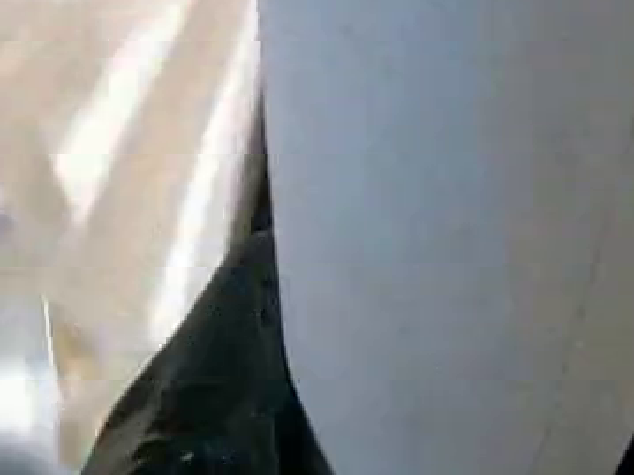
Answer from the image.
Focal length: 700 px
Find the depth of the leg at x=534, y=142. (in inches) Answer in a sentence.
The leg at x=534, y=142 is at a depth of 1.8in.

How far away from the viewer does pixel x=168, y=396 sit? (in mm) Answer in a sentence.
The distance from the camera to pixel x=168, y=396 is 69mm.

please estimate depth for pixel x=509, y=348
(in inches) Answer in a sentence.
Pixel x=509, y=348 has a depth from the camera of 2.2in.

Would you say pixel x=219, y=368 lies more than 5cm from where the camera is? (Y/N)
Y

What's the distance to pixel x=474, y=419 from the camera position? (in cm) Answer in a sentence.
From the lens, pixel x=474, y=419 is about 6.0cm away.

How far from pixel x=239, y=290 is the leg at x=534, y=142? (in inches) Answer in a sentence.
Measured point to point, the leg at x=534, y=142 and pixel x=239, y=290 are 1.8in apart.

